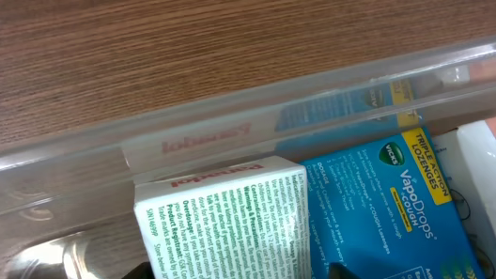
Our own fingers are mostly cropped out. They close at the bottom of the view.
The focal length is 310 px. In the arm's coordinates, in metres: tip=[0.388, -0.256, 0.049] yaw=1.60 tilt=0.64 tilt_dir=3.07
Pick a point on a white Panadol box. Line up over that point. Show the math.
White Panadol box: pixel (224, 221)
Spot straight below the gripper: (242, 277)
Error right in the picture: about -0.007 m
Error up in the picture: about 0.017 m
Picture right, in the arm's axes = (cos(yaw), sin(yaw)) = (cos(1.60), sin(1.60)) = (-0.029, 1.000)
Picture up, in the arm's axes = (-sin(yaw), cos(yaw)) = (-1.000, -0.029)
Move = error right * picture right + error up * picture up = -0.007 * (-0.029, 1.000) + 0.017 * (-1.000, -0.029) = (-0.017, -0.007) m
New position = tip + move = (0.388, -0.256) + (-0.017, -0.007) = (0.371, -0.263) m
Length of the move = sqrt((-0.017)^2 + (-0.007)^2) = 0.018 m
Lined up before the move (within 0.02 m)? 0.018 < 0.02, so yes
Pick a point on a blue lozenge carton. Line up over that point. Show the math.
Blue lozenge carton: pixel (385, 224)
Spot straight below the gripper: (242, 277)
Error right in the picture: about 0.060 m
Error up in the picture: about 0.017 m
Picture right, in the arm's axes = (cos(yaw), sin(yaw)) = (cos(1.60), sin(1.60)) = (-0.029, 1.000)
Picture up, in the arm's axes = (-sin(yaw), cos(yaw)) = (-1.000, -0.029)
Move = error right * picture right + error up * picture up = 0.060 * (-0.029, 1.000) + 0.017 * (-1.000, -0.029) = (-0.019, 0.060) m
New position = tip + move = (0.388, -0.256) + (-0.019, 0.060) = (0.369, -0.196) m
Length of the move = sqrt((-0.019)^2 + 0.060^2) = 0.063 m
Lined up before the move (within 0.02 m)? 0.063 >= 0.02, so no
